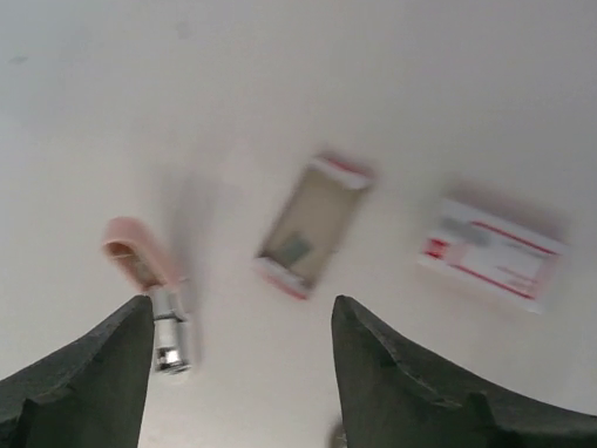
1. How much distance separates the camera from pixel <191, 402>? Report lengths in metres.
Close to 0.305 m.
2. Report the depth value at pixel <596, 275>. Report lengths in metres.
About 0.273 m from the camera.
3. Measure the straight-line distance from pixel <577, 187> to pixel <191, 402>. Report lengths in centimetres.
Approximately 25.1 cm.
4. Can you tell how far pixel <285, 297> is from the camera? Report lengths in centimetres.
Its depth is about 30.3 cm.
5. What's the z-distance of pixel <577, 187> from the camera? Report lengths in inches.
Approximately 11.0 in.
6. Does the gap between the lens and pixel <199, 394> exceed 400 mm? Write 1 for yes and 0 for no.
0
